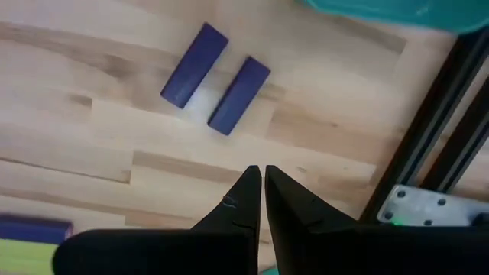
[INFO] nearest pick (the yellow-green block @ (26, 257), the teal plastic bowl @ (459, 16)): The teal plastic bowl
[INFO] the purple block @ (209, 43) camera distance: 212 mm
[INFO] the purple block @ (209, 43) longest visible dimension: 75 mm
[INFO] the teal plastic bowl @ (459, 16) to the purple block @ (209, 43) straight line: 200 mm
